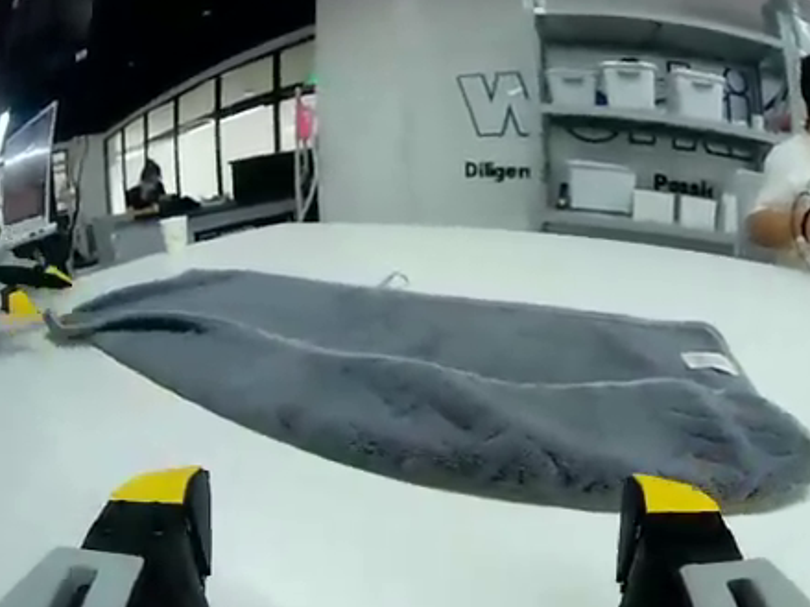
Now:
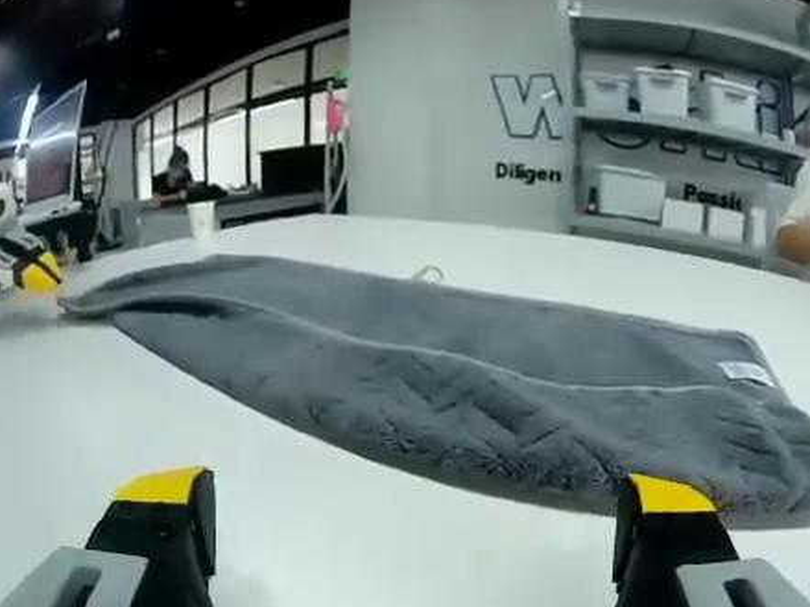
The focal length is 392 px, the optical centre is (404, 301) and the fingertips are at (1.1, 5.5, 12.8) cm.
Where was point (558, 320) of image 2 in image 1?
[519, 320]
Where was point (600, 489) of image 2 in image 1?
[553, 483]
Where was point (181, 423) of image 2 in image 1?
[162, 440]
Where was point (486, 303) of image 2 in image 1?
[450, 307]
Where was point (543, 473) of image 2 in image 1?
[497, 469]
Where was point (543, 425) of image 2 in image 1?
[495, 423]
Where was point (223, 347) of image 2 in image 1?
[201, 363]
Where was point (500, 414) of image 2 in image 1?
[457, 415]
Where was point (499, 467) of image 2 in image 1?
[454, 465]
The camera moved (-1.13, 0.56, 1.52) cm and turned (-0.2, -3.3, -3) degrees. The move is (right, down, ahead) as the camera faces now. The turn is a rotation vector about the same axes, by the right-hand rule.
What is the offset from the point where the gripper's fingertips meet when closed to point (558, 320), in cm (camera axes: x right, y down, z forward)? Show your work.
Same point in image 1: (519, 320)
Lens distortion: too large to triangulate
Depth ≈ 33.2 cm
Right of the camera ≈ 13.8 cm
Down from the camera ≈ 1.6 cm
Offset = (right, down, depth) - fingertips = (13.8, 1.6, 33.2) - (1.1, 5.5, 12.8) = (12.7, -3.9, 20.4) cm
Between the fingers? no
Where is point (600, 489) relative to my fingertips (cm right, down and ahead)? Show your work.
Same point in image 1: (553, 483)
Lens distortion: too large to triangulate
Depth ≈ 14.0 cm
Right of the camera ≈ 8.5 cm
Down from the camera ≈ 8.1 cm
Offset = (right, down, depth) - fingertips = (8.5, 8.1, 14.0) - (1.1, 5.5, 12.8) = (7.4, 2.6, 1.2) cm
Between the fingers? no
